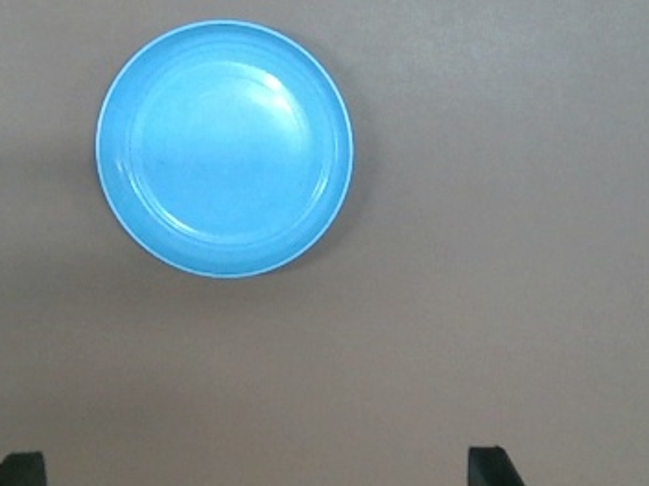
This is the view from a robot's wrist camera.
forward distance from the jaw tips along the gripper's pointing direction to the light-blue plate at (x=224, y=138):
404 mm.
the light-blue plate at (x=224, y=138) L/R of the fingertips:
Left.
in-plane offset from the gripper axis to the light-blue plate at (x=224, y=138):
48 mm left, then 63 mm up.
